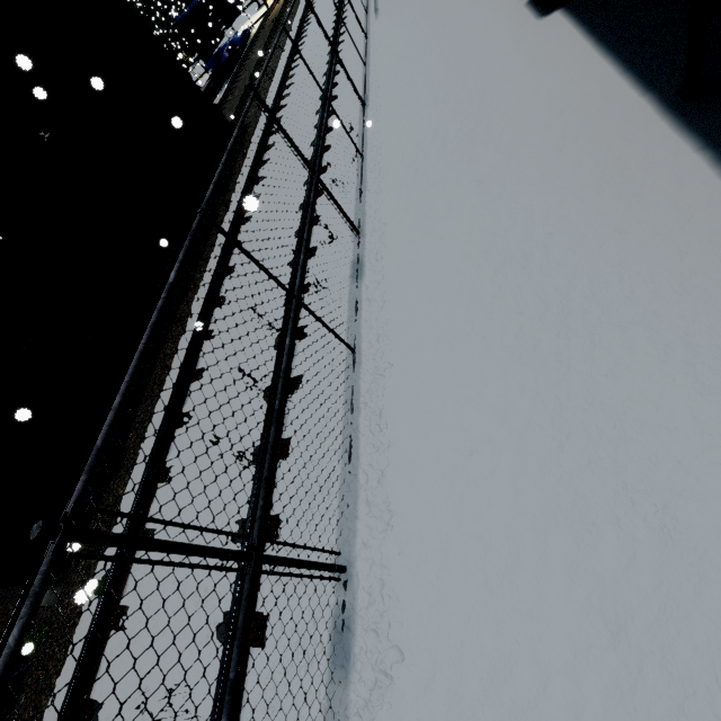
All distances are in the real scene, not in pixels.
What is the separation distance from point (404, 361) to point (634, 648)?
2.53m

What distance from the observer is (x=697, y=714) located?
1793 mm

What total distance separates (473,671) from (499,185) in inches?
187

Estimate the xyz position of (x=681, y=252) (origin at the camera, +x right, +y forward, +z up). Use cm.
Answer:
(268, 301, 90)

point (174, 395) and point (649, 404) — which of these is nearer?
point (649, 404)

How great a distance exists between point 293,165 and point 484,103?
4024 millimetres

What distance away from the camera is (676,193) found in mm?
3305

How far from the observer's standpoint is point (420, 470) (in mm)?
2992

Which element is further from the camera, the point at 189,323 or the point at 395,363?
the point at 189,323

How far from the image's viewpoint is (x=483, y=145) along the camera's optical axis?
16.9 ft

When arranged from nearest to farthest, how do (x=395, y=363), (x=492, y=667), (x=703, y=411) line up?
(x=492, y=667)
(x=703, y=411)
(x=395, y=363)

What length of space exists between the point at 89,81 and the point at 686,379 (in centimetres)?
1090

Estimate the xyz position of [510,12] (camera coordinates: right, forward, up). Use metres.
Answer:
(2.83, 6.79, 6.55)

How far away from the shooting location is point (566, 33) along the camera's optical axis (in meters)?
5.49

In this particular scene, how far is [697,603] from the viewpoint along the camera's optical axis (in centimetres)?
196

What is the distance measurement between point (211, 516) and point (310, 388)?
1748 mm

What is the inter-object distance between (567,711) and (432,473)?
149 centimetres

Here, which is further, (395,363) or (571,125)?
(571,125)

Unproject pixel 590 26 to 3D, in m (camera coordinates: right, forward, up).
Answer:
(3.35, 5.24, 4.86)

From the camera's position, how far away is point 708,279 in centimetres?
281

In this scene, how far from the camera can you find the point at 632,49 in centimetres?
454

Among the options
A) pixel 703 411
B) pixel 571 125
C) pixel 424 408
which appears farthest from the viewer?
pixel 571 125

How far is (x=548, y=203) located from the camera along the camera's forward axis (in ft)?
12.7
